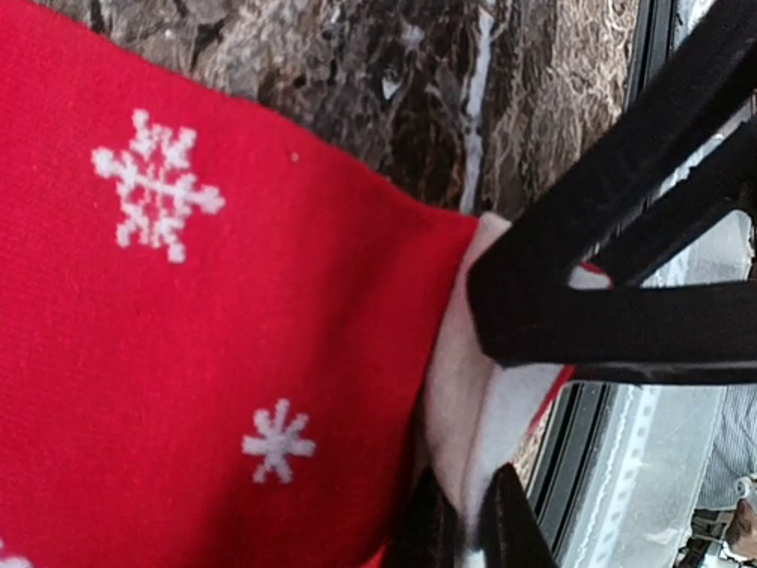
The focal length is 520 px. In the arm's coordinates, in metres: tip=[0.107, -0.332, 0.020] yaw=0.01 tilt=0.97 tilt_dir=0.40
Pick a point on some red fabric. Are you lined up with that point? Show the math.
Red fabric: pixel (136, 356)
Spot straight below the gripper: (422, 463)
Error right in the picture ≈ -0.053 m
Error up in the picture ≈ 0.041 m
Picture right, in the arm's axes = (cos(yaw), sin(yaw)) = (cos(0.01), sin(0.01)) = (1.000, 0.010)
Picture up, in the arm's axes = (-sin(yaw), cos(yaw)) = (-0.010, 1.000)
Move = error right × picture right + error up × picture up = -0.053 × (1.000, 0.010) + 0.041 × (-0.010, 1.000) = (-0.053, 0.040) m
Target = tip + move = (0.107, -0.332) + (-0.053, 0.040) = (0.054, -0.292) m
Distance to move = √((-0.053)² + 0.040²) = 0.066 m
Lined up (within 0.02 m)? 0.066 ≥ 0.02, so no
